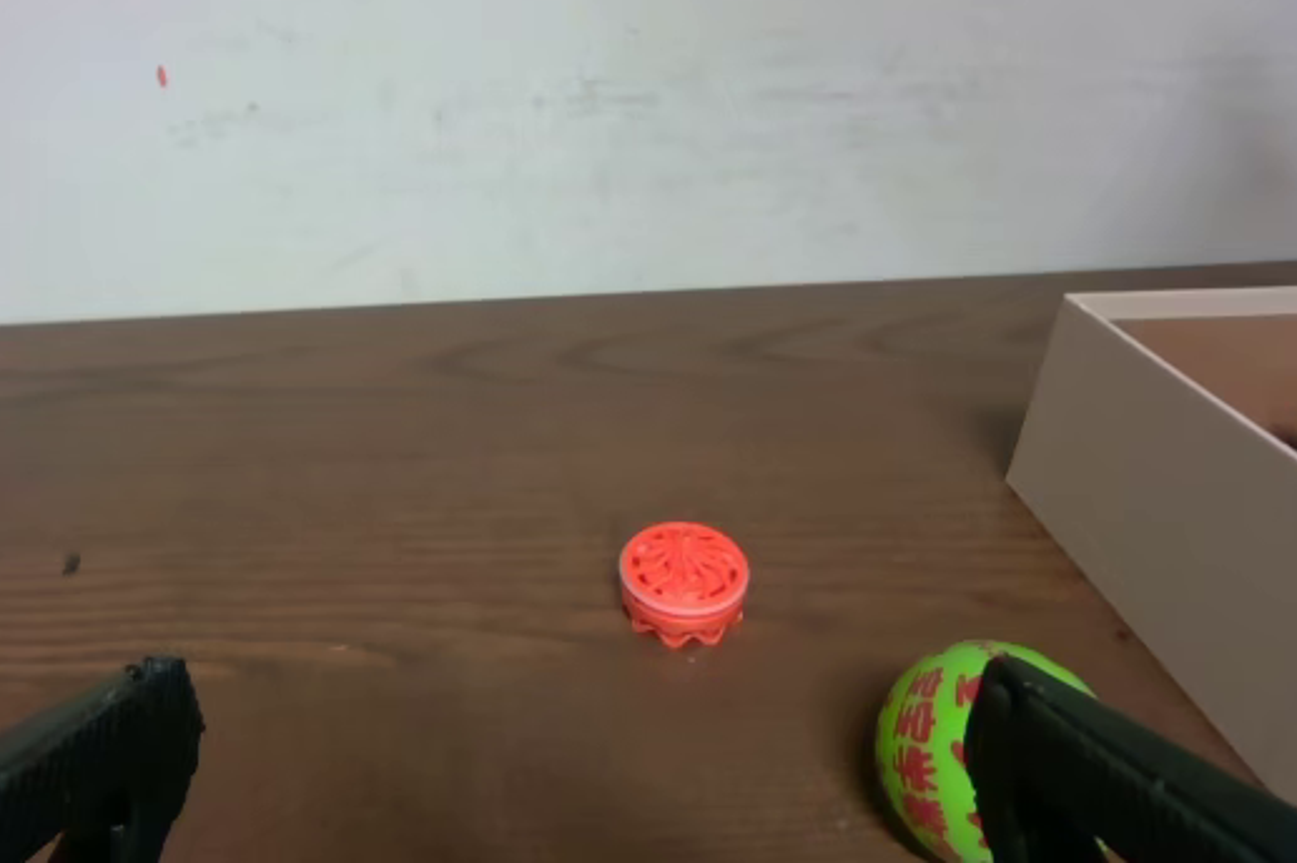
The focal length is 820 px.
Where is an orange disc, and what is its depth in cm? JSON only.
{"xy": [681, 563], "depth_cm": 33.3}
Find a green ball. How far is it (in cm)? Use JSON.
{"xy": [926, 783], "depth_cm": 22.6}
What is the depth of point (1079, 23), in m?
0.548
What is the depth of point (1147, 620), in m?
0.317
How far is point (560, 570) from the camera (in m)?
0.364
